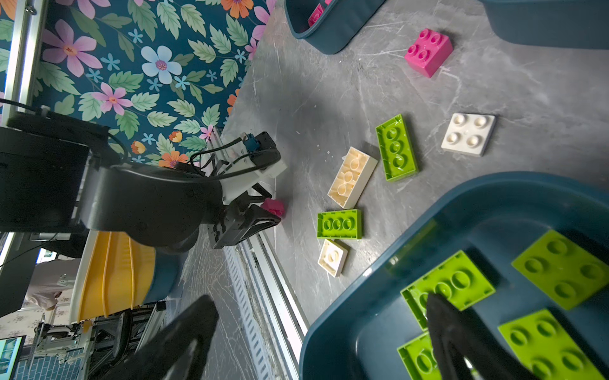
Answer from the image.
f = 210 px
Input: If I widen the canvas only on the side where the white lego at x=470, y=128 lies relative to the gripper, do I extend the left or right edge?
(A) right (B) left
Output: (A) right
Input: Suppose you trimmed away the right half of the picture. Would most of the green brick at x=555, y=263 remain?
(A) yes (B) no
Output: (B) no
Input: On which side of the green brick at x=555, y=263, right or left as the camera sees it, should a brace go so it doesn't tip when the gripper pulls it sideways?
(A) right (B) left
Output: (B) left
